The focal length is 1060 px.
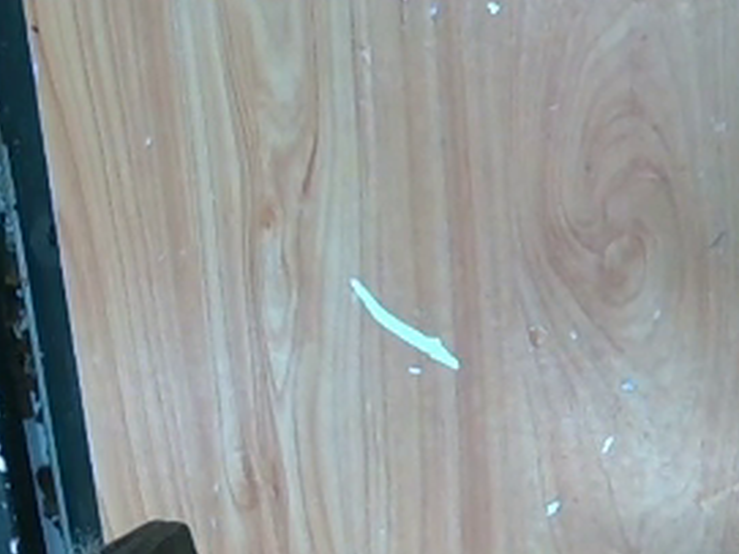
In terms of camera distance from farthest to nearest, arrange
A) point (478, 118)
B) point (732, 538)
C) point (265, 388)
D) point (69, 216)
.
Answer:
point (69, 216)
point (265, 388)
point (478, 118)
point (732, 538)

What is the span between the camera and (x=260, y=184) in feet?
0.882

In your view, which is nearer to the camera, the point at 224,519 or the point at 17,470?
the point at 224,519

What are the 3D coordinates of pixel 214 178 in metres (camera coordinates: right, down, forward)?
(-0.038, -0.024, 0.277)

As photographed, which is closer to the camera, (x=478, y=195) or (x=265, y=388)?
(x=478, y=195)

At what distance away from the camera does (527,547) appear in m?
0.239

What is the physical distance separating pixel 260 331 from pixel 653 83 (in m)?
0.117

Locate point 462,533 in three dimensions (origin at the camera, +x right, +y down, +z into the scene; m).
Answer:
(0.022, 0.061, 0.249)

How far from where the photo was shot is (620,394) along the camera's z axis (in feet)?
0.730

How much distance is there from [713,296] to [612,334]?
0.078 ft

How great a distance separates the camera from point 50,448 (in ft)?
1.110

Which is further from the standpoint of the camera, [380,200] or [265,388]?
[265,388]

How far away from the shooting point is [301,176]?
262 mm

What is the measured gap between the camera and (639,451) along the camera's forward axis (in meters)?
0.221

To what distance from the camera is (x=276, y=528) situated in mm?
280

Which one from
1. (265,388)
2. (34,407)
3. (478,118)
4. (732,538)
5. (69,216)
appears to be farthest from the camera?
(34,407)

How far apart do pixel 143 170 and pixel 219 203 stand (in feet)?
0.085

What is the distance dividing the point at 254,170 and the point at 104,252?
5.7 cm

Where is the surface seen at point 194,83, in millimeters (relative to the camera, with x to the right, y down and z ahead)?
(-42, -47, 276)

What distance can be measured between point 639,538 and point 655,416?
1.12 inches

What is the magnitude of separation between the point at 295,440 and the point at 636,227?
0.349 ft

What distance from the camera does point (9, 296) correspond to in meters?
0.336

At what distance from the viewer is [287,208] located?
0.871 feet
